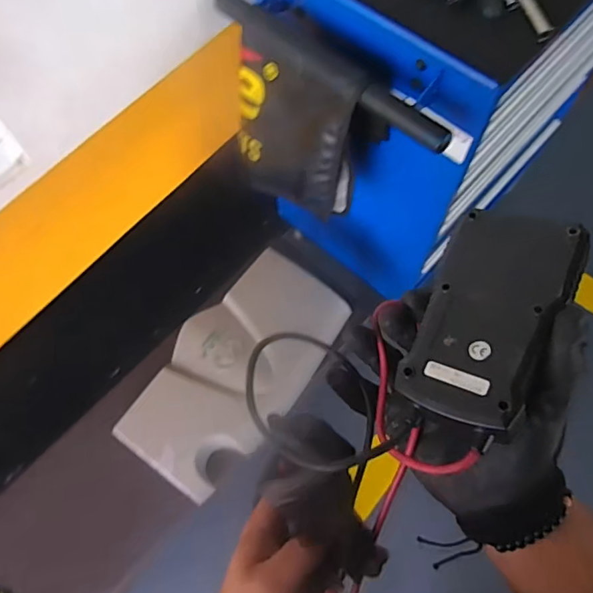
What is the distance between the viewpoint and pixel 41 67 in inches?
26.33

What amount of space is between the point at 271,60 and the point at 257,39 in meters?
0.035

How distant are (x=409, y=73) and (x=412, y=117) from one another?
8.8 centimetres

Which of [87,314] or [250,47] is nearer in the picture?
[250,47]

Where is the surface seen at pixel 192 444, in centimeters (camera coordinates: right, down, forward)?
(-19.6, 27.9, 96.6)

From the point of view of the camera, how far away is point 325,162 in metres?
0.798

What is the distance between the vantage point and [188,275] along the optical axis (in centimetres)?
193.0

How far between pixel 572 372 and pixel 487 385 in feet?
0.179

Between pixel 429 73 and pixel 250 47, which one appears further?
pixel 250 47

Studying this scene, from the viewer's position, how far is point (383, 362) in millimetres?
364

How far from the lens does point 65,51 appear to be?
0.692 m

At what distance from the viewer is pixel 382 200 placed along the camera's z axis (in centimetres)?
118.1

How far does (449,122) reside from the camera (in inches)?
28.95

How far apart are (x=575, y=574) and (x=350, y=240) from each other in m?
1.019

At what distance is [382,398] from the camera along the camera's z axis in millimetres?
359

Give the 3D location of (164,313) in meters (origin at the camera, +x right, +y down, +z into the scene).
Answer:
(-0.482, 0.059, 1.853)

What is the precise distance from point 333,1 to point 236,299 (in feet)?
1.866

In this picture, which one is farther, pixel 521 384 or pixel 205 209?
pixel 205 209

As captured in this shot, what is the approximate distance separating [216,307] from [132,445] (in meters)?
0.307

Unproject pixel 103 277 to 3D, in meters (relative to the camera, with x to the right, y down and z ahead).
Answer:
(-0.653, -0.067, 1.705)

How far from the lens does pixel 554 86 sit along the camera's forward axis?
1.119m

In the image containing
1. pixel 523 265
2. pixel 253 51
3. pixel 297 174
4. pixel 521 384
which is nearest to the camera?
pixel 521 384

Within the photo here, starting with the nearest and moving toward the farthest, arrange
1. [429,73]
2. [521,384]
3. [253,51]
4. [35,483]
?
[521,384], [429,73], [253,51], [35,483]
